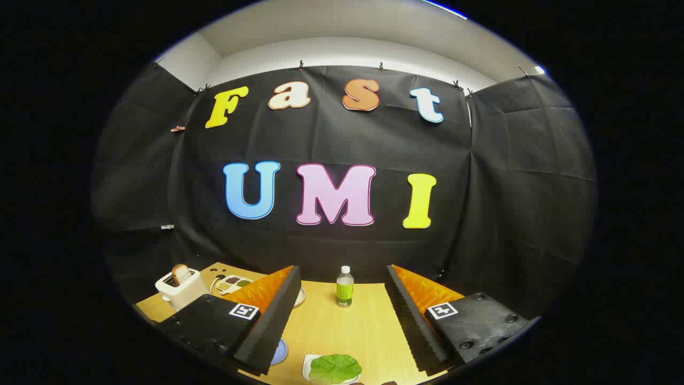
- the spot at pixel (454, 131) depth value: 31 in
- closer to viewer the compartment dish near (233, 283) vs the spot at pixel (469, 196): The compartment dish near (233, 283)
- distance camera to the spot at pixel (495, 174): 25 in
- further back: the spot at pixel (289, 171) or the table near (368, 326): The spot at pixel (289, 171)
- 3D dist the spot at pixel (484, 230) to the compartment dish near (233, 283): 49 in
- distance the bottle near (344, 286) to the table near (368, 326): 7 in
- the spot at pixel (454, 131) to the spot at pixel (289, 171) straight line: 36 in
